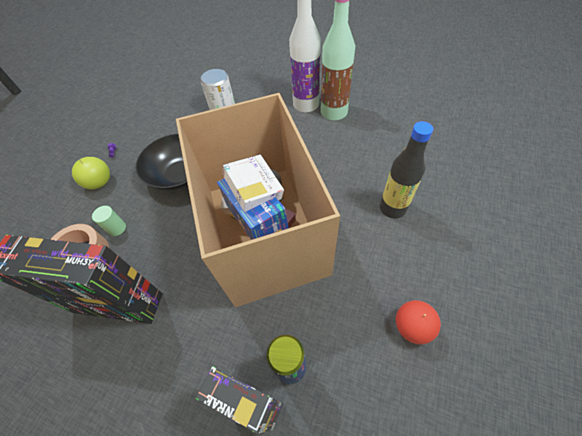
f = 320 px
Q1. Relative to the camera, is the can located at (217, 89) nearer than the box located at (78, 278)?
A1. no

Q2. Is point (120, 219) located more distant from the camera compared to the bowl located at (162, 164)?
A2. no

Q3. How far does the cylinder located at (109, 221) lie from the point of view of this shot (inches)?
A3. about 26.6 in

Q4. Point (478, 73) vs point (324, 261): is the first one farther from the camera?
A4. yes

Q5. Give me the range from the camera to point (160, 156). Answer in inches.
A5. about 32.1 in

Q6. So how far away from us is point (218, 251) in this picture (inches)?
A6. about 16.9 in

